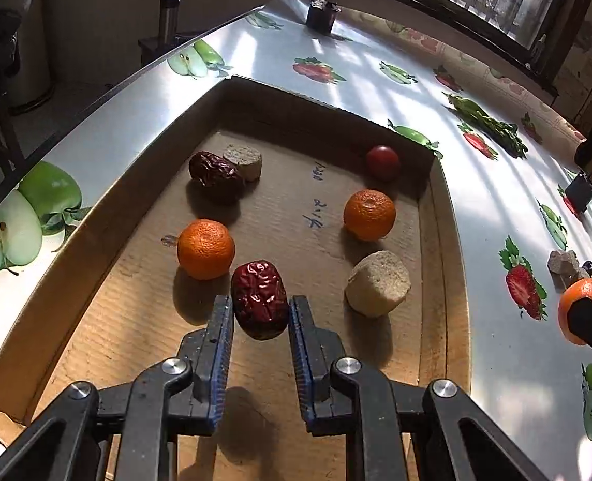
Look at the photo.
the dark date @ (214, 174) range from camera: 7.4 in
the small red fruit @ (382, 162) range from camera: 9.9 in
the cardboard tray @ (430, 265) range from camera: 8.5 in
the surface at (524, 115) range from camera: 23.3 in
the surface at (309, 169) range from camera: 9.9 in
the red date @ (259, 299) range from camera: 4.7 in
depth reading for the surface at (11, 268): 4.9 in
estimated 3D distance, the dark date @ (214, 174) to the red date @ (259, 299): 4.0 in
